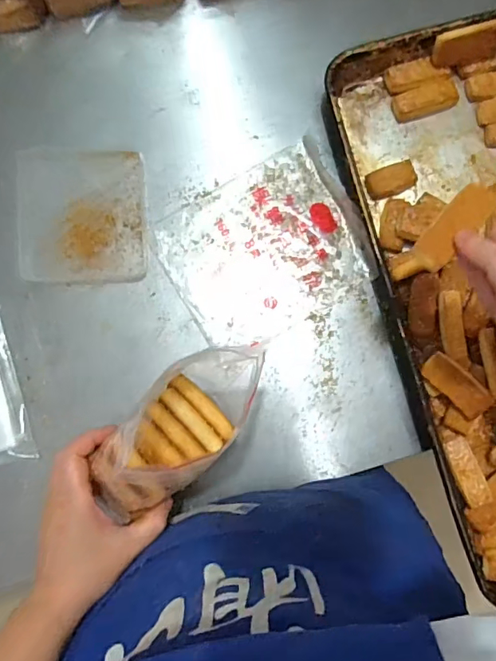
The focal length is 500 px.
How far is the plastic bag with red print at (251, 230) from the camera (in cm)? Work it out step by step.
Edges: (179, 296), (349, 201)
Actual size ~ 21.5 cm
Apparent size = sqrt((349 - 179)**2 + (296 - 201)**2) = 195 px
Distance = focal length * actual size / apparent size = 500 * 21.5 / 195 = 55.1 cm
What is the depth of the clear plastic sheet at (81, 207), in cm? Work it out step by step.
Edges: (81, 150), (81, 282)
Actual size ~ 14.1 cm
Apparent size = 282 - 150 = 132 px
Distance = focal length * actual size / apparent size = 500 * 14.1 / 132 = 53.4 cm
